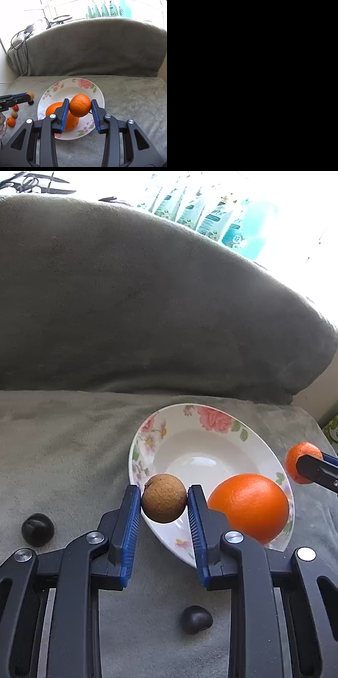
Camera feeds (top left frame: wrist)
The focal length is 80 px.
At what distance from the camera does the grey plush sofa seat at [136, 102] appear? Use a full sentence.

The depth of the grey plush sofa seat at [136, 102] is 7.1 inches.

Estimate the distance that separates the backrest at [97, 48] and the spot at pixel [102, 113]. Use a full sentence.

The spot at pixel [102, 113] lies at a distance from the backrest at [97, 48] of about 8.1 inches.

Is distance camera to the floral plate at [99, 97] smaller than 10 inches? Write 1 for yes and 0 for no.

1

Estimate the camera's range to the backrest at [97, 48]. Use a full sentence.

From the viewpoint of this photo, the backrest at [97, 48] is 9.2 inches away.

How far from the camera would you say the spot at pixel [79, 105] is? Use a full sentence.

Along the camera's viewing axis, the spot at pixel [79, 105] is 4.2 inches out.

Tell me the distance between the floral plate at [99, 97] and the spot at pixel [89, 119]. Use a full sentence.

From the floral plate at [99, 97] to the spot at pixel [89, 119] it is 2.3 inches.

